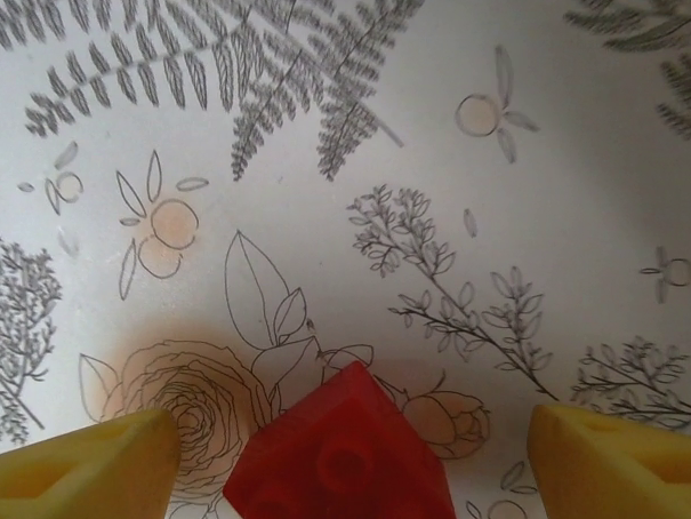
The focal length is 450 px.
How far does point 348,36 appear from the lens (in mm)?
89

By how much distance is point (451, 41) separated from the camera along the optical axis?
87 mm

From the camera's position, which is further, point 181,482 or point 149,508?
point 181,482

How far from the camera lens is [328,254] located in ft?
0.31

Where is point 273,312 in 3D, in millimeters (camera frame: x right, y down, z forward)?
(-15, 11, 96)

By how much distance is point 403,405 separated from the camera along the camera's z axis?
3.81 inches

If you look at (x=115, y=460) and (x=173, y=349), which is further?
(x=173, y=349)

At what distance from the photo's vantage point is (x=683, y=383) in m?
0.09

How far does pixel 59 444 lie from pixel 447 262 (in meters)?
0.08

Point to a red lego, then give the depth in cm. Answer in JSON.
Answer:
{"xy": [339, 458], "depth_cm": 7.6}

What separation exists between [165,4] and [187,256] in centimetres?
5.2

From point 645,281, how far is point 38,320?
0.13 meters

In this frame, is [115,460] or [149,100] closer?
[115,460]

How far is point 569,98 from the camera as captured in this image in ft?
0.29

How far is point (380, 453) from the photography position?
7.7 cm

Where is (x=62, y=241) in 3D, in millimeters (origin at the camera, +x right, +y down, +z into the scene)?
(-62, -4, 97)

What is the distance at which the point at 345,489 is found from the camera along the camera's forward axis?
0.08 metres

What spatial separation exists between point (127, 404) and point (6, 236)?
46 millimetres
